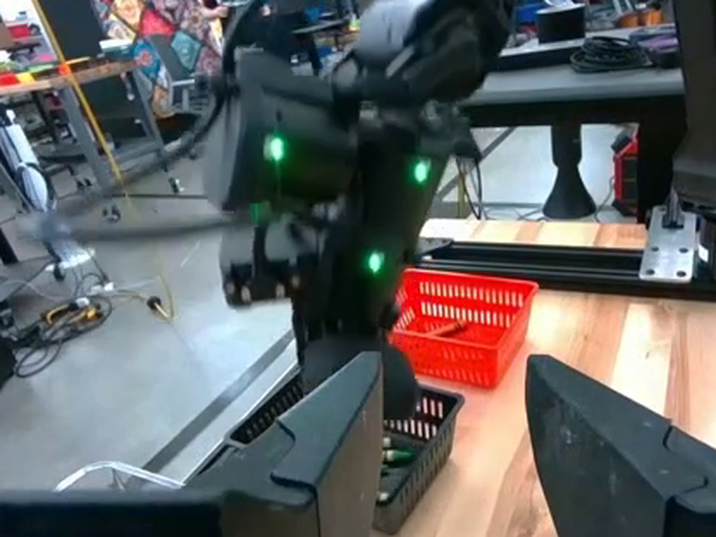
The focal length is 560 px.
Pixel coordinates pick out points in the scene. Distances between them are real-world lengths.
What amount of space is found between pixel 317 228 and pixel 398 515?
0.683ft

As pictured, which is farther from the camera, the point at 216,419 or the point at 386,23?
the point at 216,419

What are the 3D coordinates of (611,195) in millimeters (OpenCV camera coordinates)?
(1300, -375, 2752)

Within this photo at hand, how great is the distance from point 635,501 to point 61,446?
225.1 cm

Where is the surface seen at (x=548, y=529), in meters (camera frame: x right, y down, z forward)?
(0.127, 0.174, 0.358)

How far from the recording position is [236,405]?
6.453 ft

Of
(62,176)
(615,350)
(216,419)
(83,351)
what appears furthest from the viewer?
(62,176)

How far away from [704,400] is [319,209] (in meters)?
0.35

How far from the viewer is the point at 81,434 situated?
2.01 metres

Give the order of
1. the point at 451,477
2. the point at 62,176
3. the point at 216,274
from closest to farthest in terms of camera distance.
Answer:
the point at 451,477 < the point at 216,274 < the point at 62,176

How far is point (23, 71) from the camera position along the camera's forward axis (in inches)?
145.72

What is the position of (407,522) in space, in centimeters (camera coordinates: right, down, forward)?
(3.5, 18.1, 39.0)

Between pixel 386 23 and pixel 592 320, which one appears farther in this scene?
pixel 592 320

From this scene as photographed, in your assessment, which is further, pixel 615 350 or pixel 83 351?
pixel 83 351

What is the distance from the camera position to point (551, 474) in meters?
0.09

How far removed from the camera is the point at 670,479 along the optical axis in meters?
0.06

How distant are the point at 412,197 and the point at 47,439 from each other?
84.13 inches

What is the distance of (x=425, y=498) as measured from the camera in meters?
0.40

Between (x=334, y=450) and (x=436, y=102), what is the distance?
256 mm

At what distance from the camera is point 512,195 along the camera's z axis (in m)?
3.07

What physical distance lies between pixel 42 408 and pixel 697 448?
2.53 m

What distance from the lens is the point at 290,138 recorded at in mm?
271

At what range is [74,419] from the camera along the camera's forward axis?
210.3cm
